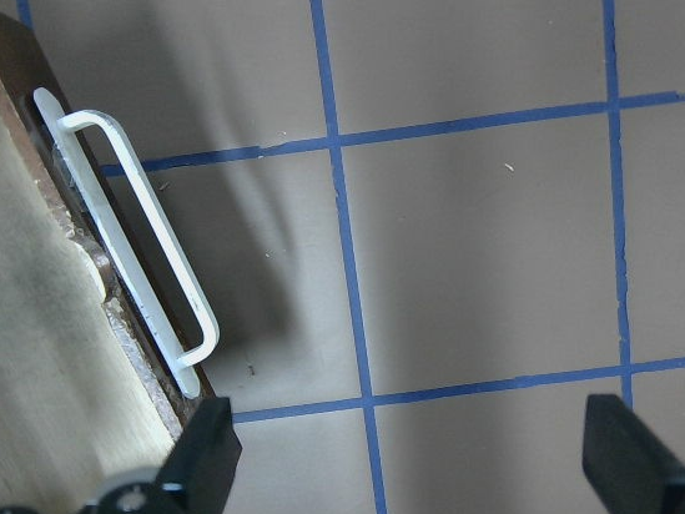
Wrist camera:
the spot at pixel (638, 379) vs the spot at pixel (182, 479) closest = spot at pixel (182, 479)
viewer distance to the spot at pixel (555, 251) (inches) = 20.0
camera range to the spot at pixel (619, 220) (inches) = 19.7
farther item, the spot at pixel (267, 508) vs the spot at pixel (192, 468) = spot at pixel (267, 508)
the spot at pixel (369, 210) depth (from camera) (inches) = 19.9
